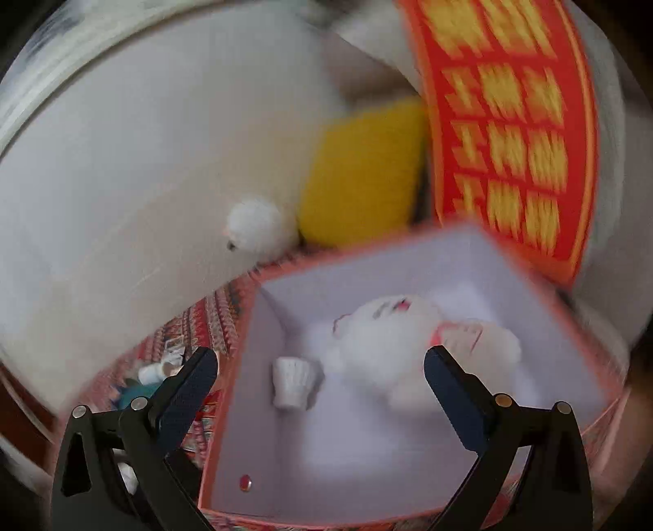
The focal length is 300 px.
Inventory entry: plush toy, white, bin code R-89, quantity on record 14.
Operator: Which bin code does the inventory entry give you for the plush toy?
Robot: The entry gives the bin code as R-89.
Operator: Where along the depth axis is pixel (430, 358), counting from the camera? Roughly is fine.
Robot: 0.09 meters
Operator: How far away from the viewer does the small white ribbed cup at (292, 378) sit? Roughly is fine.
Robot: 0.29 meters
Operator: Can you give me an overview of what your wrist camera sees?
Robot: I see an open box with a pale interior and an orange-red rim, holding a white plush toy and a small white cup. It sits on a red patterned cloth, with a yellow fuzzy item and a red panel with yellow markings behind it. My two dark gripper fingers show at the bottom of the view.
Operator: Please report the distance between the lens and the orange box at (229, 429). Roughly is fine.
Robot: 0.18 meters
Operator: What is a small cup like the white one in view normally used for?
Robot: It is normally used for holding a drink.
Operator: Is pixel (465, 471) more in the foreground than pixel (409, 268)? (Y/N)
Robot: Y
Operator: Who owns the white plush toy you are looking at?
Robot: I can't tell who owns the plush toy from a photo.
